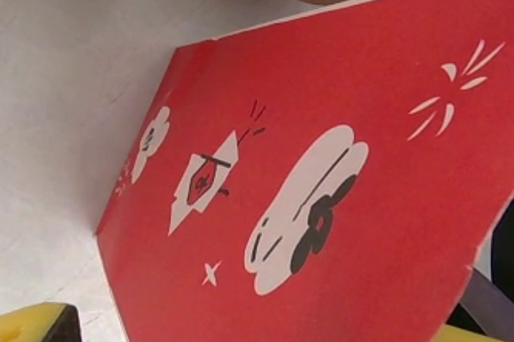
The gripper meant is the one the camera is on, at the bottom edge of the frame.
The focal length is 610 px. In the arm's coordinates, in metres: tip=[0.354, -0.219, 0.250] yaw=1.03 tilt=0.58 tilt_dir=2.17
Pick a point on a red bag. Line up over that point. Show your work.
Red bag: pixel (360, 241)
Spot straight below the gripper: (85, 201)
Gap right in the picture: about 0.020 m
Gap up in the picture: about 0.015 m, after correcting for the viewing angle (in raw pixels, the point is below the landing spot)
Picture right, in the arm's axes = (cos(yaw), sin(yaw)) = (cos(1.03), sin(1.03)) = (0.515, 0.857)
Picture up, in the arm's axes = (-sin(yaw), cos(yaw)) = (-0.857, 0.515)
Move = gap right * picture right + gap up * picture up = 0.020 * (0.515, 0.857) + 0.015 * (-0.857, 0.515) = (-0.003, 0.025) m
Goal = tip + move = (0.354, -0.219) + (-0.003, 0.025) = (0.351, -0.194) m
Distance to move = sqrt((-0.003)^2 + 0.025^2) = 0.025 m
Already lined up (within 0.02 m)? 0.025 >= 0.02, so no
